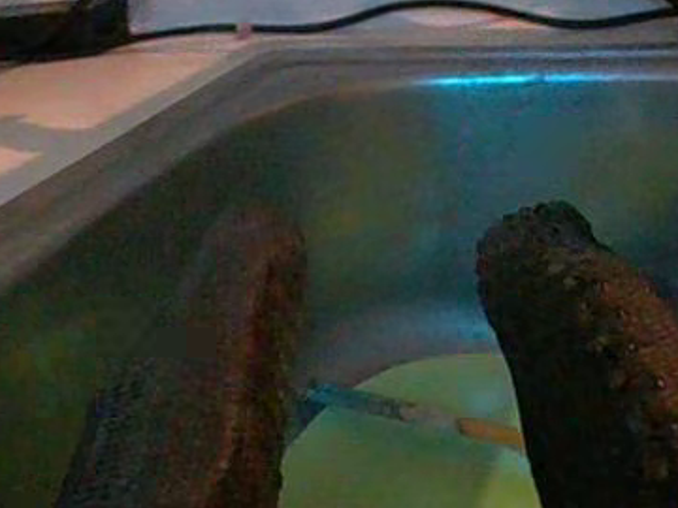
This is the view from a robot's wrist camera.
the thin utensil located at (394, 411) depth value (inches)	16
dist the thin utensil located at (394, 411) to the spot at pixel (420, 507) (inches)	3
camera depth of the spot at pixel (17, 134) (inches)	15
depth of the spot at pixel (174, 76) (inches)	18
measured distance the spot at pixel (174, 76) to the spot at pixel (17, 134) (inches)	4
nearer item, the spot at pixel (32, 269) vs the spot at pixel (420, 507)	spot at pixel (32, 269)
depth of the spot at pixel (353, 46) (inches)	17
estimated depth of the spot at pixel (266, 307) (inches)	3
